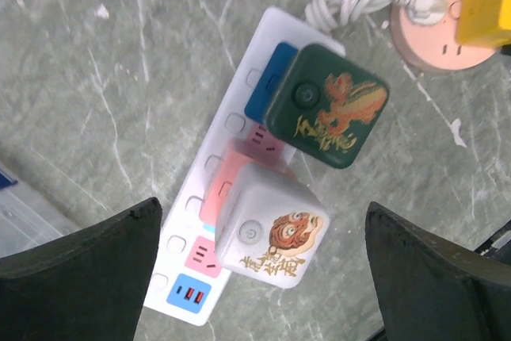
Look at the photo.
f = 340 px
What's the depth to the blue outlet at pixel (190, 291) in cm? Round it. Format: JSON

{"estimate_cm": 33}

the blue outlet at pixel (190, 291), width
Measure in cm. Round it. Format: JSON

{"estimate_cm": 3}

